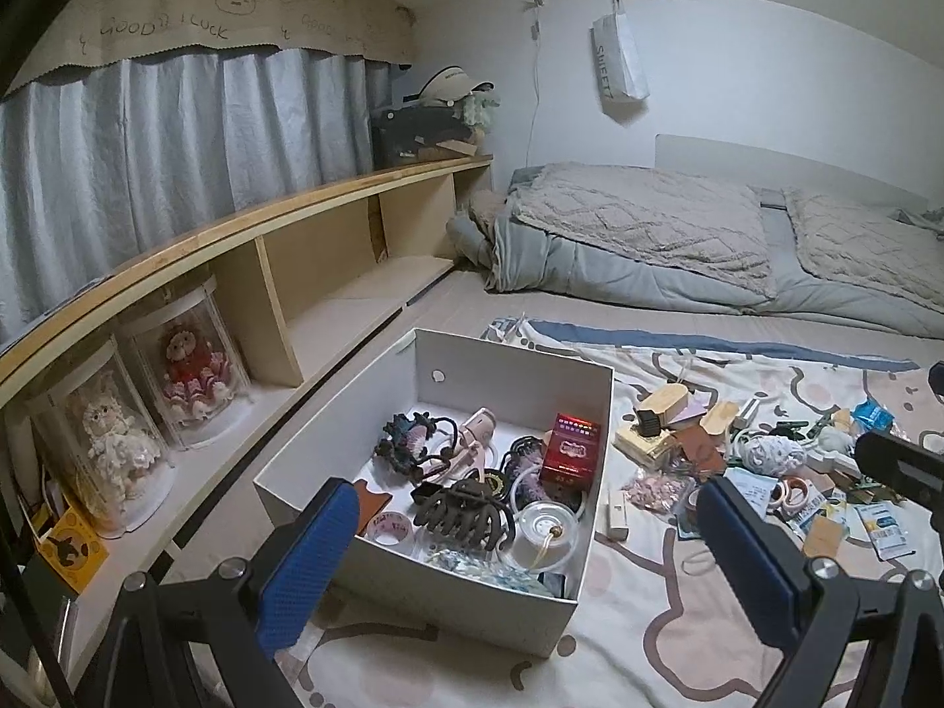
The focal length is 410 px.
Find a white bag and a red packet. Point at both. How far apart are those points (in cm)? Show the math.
White bag: pixel (617, 56), depth: about 92.2 cm
Red packet: pixel (570, 454), depth: about 43.1 cm
Difference in the image plane: about 104.3 cm
Depth difference = 92.2 - 43.1 = 49.1 cm
Straight-line distance = sqrt(difference in the image plane^2 + depth difference^2) = sqrt(104.3^2 + 49.1^2) = 115.3 cm
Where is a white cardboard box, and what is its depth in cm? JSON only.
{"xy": [562, 624], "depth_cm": 23.1}
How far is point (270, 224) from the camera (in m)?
0.470
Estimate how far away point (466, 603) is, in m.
0.244
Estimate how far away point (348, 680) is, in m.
0.230
